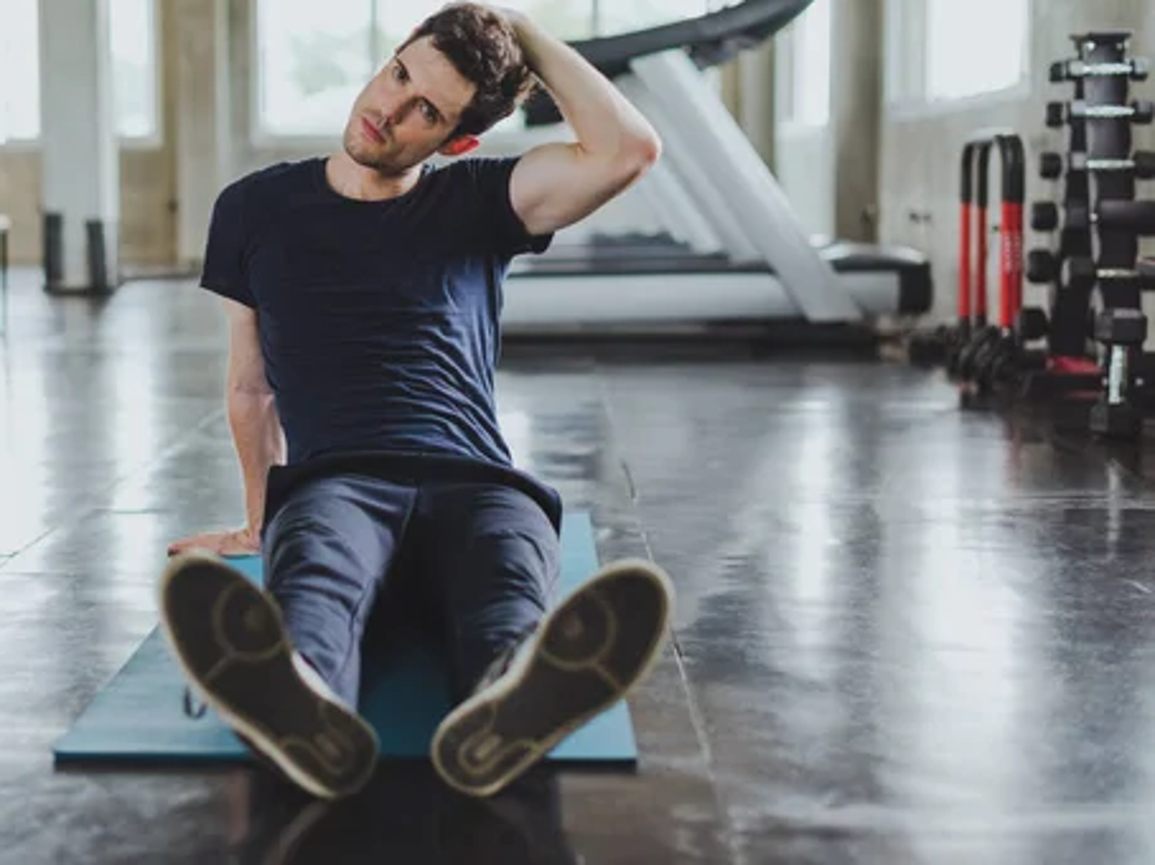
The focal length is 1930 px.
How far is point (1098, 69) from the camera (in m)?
5.879
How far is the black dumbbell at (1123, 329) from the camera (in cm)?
544.5
